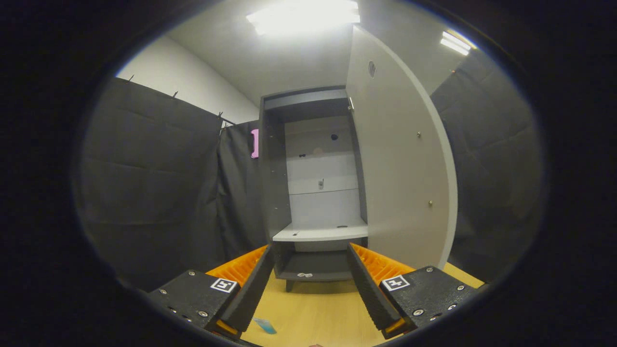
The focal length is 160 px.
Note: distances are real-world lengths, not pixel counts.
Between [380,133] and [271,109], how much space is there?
473 mm

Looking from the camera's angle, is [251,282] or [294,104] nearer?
[251,282]

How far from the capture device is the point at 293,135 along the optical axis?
31.90 inches

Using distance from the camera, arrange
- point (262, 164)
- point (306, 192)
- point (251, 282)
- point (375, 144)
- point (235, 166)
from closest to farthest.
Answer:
point (251, 282)
point (375, 144)
point (262, 164)
point (306, 192)
point (235, 166)

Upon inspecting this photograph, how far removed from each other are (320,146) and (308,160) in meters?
0.107

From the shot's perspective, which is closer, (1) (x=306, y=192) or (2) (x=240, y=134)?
(1) (x=306, y=192)

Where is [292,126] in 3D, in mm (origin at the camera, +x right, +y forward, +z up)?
(-111, 819, 311)

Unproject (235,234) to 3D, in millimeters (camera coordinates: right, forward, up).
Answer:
(-572, 965, -500)

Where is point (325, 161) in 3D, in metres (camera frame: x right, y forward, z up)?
(0.063, 0.773, 0.082)

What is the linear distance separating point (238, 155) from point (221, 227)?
2.087 ft

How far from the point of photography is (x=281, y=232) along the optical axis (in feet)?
1.848

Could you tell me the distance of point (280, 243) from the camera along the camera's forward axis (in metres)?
0.556

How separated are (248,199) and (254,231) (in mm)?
260

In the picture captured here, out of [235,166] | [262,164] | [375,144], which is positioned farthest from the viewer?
[235,166]

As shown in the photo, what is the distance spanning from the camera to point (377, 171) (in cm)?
39.1

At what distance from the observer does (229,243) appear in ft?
3.032

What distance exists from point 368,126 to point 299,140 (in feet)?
1.507

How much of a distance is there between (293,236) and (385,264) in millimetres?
450

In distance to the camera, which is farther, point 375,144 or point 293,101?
point 293,101

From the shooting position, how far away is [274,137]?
26.01 inches

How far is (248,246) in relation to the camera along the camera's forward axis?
3.119ft

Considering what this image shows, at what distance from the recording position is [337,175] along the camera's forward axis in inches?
29.80

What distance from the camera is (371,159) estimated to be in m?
0.425
